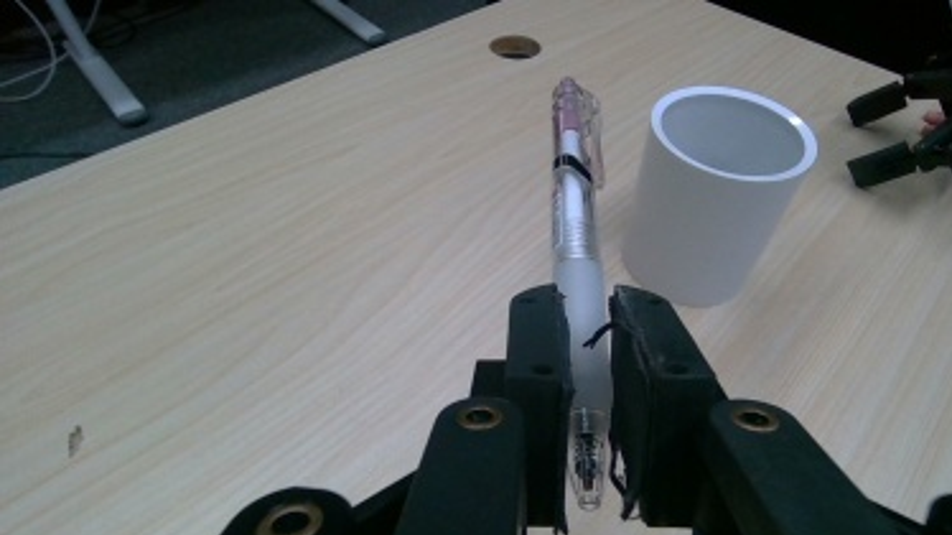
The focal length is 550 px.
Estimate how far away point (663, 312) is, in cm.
9.9
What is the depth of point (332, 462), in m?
0.258
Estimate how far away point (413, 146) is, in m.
0.419
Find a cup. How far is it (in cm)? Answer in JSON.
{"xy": [719, 192], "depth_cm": 27.0}
